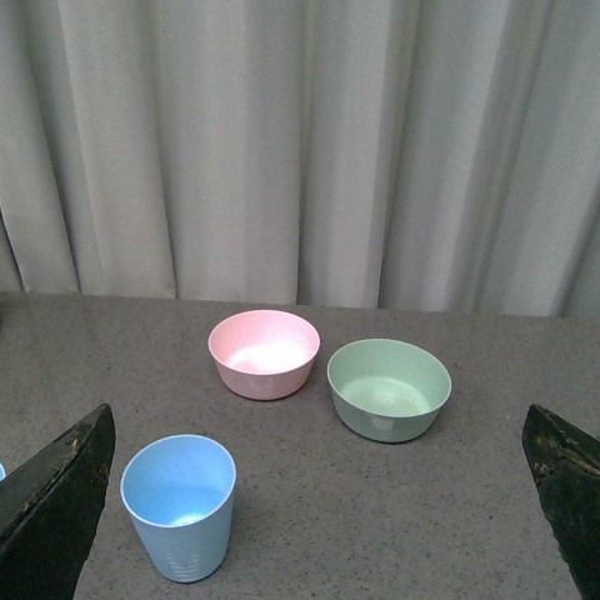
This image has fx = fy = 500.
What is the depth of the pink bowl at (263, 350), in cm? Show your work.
Actual size ≈ 11.2 cm
Opposite edges: (213, 355), (315, 355)
Size in pixels = 315 − 213 = 102 px
Depth = focal length × actual size ÷ size in pixels = 500 × 11.2 ÷ 102 = 54.9 cm
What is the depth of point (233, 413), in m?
0.502
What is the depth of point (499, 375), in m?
0.555
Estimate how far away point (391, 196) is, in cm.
62.8
